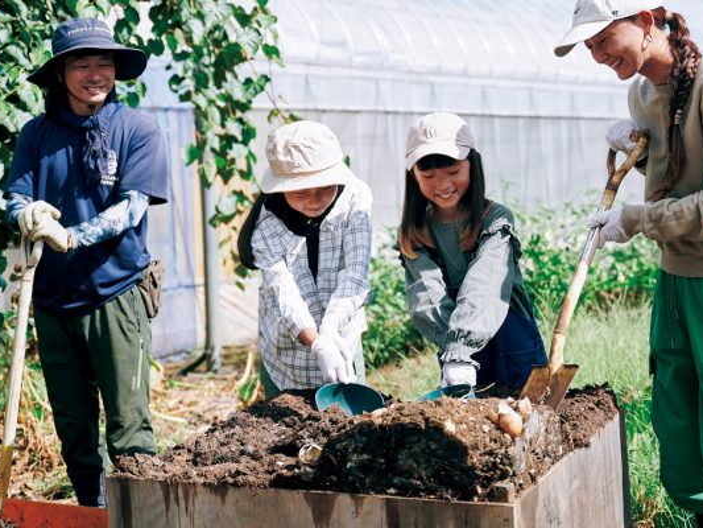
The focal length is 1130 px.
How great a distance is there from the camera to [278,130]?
338 centimetres

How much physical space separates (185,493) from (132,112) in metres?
1.55

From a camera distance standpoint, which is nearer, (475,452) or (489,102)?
(475,452)

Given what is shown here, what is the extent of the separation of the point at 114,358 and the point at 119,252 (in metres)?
0.33

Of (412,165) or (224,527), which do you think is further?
(412,165)

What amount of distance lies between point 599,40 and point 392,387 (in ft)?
8.95

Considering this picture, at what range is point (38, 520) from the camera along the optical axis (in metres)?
3.09

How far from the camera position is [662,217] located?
2786 millimetres

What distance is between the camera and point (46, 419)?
4936 mm

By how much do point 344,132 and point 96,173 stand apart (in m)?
5.24

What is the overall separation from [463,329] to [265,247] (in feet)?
2.28

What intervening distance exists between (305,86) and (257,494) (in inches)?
239

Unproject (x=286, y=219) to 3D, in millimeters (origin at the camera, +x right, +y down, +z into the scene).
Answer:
(-194, -133, 3394)

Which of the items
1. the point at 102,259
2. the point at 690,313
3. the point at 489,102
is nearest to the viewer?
the point at 690,313

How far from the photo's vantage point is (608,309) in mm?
6983

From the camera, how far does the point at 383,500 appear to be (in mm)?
2331

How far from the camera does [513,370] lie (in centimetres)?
324

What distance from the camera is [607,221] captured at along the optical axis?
2.94 m

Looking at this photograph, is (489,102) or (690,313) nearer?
(690,313)

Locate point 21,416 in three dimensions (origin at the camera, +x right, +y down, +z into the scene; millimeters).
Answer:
(-1382, 638, 4728)

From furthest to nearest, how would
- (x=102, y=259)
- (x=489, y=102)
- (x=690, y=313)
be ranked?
(x=489, y=102), (x=102, y=259), (x=690, y=313)

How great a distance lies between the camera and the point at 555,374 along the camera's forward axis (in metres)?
2.84

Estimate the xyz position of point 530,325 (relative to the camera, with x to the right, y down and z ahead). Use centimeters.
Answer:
(52, 18, 327)
